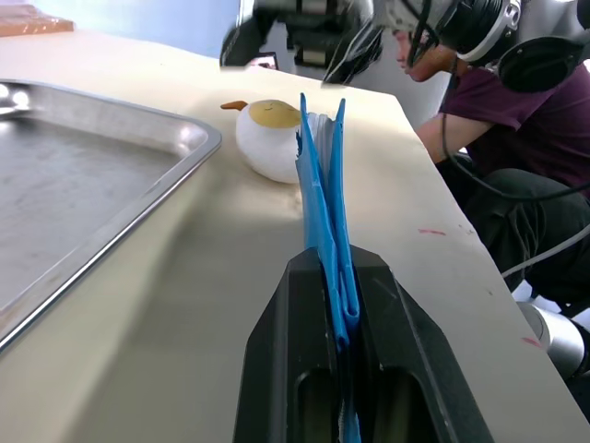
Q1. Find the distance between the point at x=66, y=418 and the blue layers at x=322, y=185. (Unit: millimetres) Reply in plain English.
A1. Around 106mm, point to point.

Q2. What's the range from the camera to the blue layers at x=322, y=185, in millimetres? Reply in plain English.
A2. 102mm, roughly.

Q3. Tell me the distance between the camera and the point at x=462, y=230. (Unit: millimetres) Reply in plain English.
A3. 269mm, roughly.

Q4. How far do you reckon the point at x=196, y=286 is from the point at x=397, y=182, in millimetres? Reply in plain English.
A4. They're about 218mm apart.

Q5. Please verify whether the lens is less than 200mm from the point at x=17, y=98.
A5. No.

